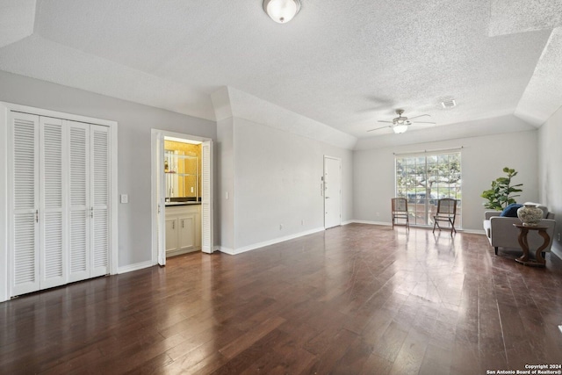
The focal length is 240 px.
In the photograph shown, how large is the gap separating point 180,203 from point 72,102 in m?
2.17

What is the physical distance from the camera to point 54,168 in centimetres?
297

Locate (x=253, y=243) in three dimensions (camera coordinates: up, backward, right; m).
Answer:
(-1.12, -4.73, -0.55)

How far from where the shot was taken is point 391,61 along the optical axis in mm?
2953

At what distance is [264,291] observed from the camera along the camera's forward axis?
2838mm

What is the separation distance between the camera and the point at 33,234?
2.83 metres

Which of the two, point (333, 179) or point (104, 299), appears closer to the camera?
point (104, 299)

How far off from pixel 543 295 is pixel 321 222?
4.42m

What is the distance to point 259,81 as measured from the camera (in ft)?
11.6

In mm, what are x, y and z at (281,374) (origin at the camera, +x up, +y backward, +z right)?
(-1211, -1542, 3)

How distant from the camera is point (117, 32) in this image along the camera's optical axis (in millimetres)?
2408

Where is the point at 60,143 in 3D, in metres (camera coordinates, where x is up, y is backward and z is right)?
(0.55, -3.00, -2.79)

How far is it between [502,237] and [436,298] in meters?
2.56

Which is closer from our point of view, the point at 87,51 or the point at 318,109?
the point at 87,51

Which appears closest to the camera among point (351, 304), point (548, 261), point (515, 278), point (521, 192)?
point (351, 304)

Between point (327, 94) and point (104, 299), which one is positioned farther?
point (327, 94)

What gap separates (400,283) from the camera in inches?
118

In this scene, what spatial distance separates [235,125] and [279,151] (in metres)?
1.27

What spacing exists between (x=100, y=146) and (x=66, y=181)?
0.61 metres

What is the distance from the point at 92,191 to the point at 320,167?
5.08 metres

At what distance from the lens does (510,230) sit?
3.99 meters

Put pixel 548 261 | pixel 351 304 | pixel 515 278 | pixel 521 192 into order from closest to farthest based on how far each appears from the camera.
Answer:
pixel 351 304
pixel 515 278
pixel 548 261
pixel 521 192

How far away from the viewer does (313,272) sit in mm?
3428
